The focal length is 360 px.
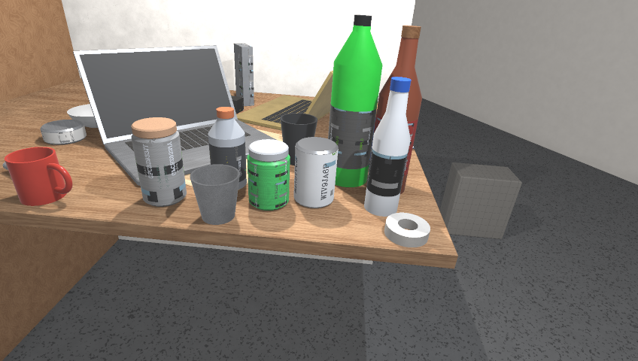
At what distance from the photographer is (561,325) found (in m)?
1.414

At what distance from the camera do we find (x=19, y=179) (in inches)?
22.58

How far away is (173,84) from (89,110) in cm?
25.9

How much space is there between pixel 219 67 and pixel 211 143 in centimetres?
43.7

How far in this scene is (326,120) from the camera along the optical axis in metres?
1.092

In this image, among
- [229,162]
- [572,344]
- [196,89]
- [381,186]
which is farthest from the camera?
[572,344]

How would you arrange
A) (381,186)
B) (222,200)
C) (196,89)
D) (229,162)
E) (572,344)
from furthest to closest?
(572,344), (196,89), (229,162), (381,186), (222,200)

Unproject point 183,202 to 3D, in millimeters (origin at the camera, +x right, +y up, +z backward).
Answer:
(-238, -39, -633)

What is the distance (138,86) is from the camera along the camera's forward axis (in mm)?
863

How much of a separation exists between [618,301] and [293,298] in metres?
1.392

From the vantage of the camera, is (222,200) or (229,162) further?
(229,162)

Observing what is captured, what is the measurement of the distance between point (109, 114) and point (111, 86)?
66mm

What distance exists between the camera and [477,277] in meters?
1.630

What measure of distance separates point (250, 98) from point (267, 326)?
81.8 centimetres

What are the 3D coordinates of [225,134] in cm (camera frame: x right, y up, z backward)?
(-16.4, 8.1, -63.1)

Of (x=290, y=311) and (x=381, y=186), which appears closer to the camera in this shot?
(x=381, y=186)

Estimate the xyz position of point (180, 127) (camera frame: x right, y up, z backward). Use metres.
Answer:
(-0.351, 0.135, -0.918)

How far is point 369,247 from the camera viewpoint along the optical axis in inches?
21.87

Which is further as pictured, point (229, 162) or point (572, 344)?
point (572, 344)

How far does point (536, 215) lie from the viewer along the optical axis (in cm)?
215.4

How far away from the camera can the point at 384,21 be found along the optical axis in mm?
1203

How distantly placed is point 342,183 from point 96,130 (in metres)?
0.652

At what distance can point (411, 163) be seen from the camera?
844 millimetres
